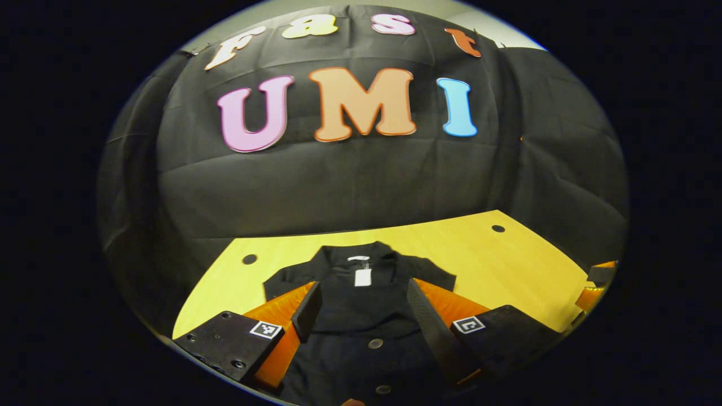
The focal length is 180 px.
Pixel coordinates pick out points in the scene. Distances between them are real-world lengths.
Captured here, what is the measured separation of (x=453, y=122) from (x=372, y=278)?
624mm

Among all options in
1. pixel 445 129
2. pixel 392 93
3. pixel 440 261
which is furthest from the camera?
pixel 445 129

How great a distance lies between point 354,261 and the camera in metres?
0.405

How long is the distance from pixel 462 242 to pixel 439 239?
7.3 centimetres

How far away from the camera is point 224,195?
51.7cm

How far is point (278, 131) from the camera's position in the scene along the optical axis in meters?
0.479

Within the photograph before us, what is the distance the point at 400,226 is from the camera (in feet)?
1.945

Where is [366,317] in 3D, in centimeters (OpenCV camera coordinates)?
(1.0, 21.5, 24.4)

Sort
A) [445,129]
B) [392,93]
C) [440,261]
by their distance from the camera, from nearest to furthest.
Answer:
[440,261] → [392,93] → [445,129]

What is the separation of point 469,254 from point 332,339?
0.399 meters

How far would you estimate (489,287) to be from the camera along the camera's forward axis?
0.882 ft

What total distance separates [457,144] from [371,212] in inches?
16.81

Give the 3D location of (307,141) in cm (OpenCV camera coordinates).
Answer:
(-16.4, -22.3, 50.3)

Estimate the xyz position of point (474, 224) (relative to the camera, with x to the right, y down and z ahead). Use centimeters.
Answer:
(40.7, 8.0, 54.5)

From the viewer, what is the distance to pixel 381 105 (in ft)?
1.587

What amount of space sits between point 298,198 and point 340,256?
272 mm

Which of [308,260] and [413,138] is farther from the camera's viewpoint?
[413,138]

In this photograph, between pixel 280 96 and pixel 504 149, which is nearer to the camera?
pixel 280 96

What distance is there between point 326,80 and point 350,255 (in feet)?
1.945

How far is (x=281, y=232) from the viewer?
0.602 m

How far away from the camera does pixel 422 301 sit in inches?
3.79

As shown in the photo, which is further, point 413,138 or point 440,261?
point 413,138

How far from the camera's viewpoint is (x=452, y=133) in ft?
1.746
